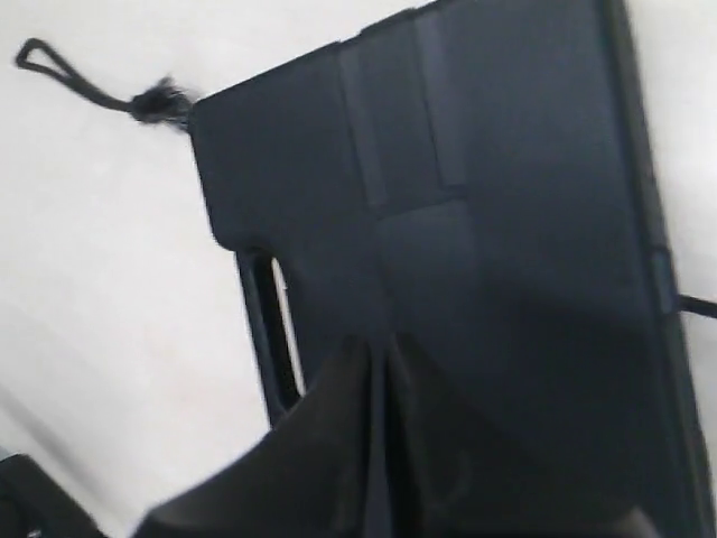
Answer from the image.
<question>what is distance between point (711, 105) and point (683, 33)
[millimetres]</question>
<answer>36 millimetres</answer>
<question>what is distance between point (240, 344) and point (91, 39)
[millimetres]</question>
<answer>276 millimetres</answer>
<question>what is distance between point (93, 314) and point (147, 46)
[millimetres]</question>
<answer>218 millimetres</answer>
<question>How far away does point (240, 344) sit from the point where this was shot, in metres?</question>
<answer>0.386 metres</answer>
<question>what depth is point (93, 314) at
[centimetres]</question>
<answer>45.7 centimetres</answer>
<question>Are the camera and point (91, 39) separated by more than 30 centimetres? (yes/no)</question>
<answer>yes</answer>
